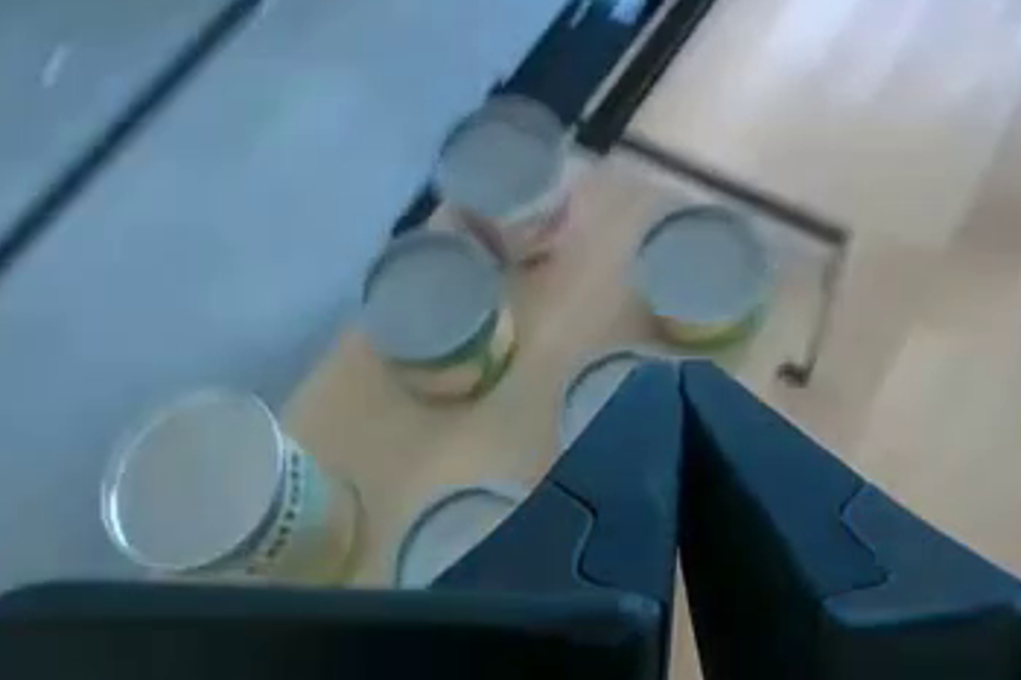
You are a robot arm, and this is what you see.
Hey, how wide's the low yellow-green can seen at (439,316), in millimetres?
I'd put it at 66 millimetres.

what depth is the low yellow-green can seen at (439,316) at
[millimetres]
Roughly 414 millimetres from the viewpoint.

